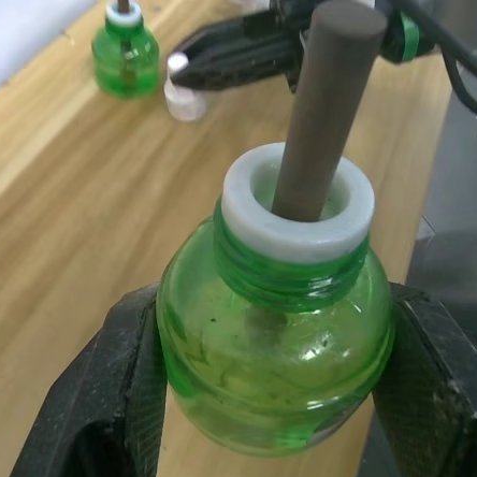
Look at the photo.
Q: Tell me how wide the bottle at <274, 305> is. Use m. Leave out the unit.
A: 0.041
Q: How far apart are the small white cap at <323, 241> and the bottle at <274, 305> in real space, point to point in m? Leave out the unit.
A: 0.014
Q: How far away from the viewer does the bottle at <274, 305> sit in m? Leave out the unit.
A: 0.066
Q: the depth at the small white cap at <323, 241> in m? Leave out the unit.
A: 0.058
